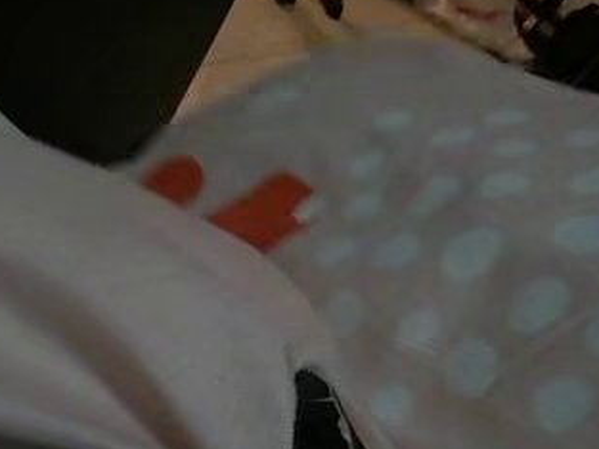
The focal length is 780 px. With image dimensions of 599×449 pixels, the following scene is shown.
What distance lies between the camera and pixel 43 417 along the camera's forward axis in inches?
2.95

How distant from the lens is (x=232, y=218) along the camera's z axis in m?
0.242

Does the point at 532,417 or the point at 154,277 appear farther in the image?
the point at 532,417

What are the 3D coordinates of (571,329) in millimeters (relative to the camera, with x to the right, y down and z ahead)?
(53, 21, 162)

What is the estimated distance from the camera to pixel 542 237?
0.639ft

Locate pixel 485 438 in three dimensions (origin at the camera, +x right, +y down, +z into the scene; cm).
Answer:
(3.3, 3.9, 14.3)

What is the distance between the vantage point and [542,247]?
191 millimetres

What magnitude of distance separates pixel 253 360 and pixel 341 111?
0.651ft

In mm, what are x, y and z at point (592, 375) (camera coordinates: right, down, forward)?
(53, 28, 149)

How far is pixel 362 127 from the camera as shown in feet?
0.876

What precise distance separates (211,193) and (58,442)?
7.18 inches

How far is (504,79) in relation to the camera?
0.914ft

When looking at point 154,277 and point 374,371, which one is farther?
point 374,371

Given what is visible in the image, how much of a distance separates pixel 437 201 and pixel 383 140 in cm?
4.1

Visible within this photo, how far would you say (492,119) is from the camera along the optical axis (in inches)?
10.03

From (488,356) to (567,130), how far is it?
110 mm

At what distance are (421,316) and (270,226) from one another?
7.1 cm

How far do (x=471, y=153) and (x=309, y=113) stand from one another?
0.064 metres

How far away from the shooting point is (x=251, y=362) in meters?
0.085

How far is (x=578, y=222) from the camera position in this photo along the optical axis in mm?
199

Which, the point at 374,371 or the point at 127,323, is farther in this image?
the point at 374,371
